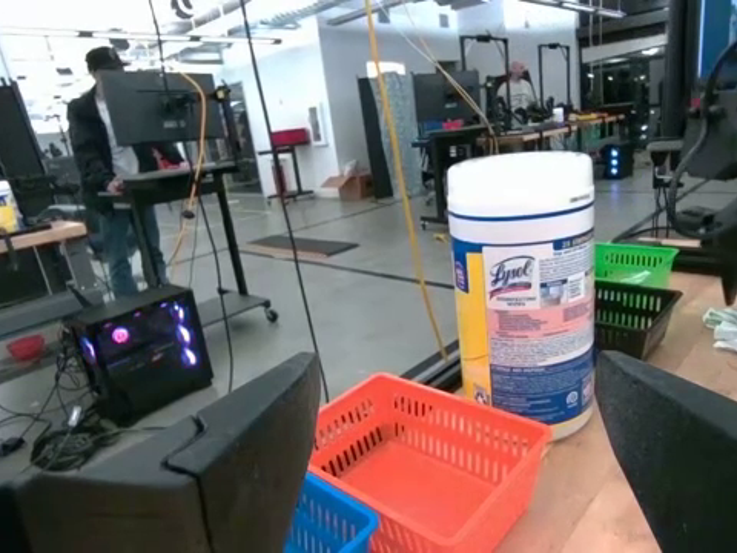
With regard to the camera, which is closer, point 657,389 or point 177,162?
point 657,389

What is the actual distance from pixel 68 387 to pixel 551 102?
4.674 metres

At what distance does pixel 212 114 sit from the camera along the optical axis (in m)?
2.503

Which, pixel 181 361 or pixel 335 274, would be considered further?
pixel 335 274

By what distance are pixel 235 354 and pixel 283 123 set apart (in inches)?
165.57

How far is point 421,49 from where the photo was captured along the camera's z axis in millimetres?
4927

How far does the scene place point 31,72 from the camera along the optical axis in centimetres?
441.1

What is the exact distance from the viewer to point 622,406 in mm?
90

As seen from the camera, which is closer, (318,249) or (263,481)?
(263,481)

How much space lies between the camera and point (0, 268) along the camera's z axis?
2573mm

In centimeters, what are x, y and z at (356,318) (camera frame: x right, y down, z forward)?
(-5.4, 22.4, 264.6)

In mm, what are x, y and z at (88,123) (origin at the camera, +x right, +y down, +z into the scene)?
(-1299, -712, 2423)

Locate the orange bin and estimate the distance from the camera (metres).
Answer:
(429, 446), 0.374 metres

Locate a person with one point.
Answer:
(111, 169)

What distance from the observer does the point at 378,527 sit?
27.0cm

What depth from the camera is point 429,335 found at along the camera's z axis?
2321 mm

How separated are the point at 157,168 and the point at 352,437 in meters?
2.593

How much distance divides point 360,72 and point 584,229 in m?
5.998

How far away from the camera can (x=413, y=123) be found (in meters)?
4.934
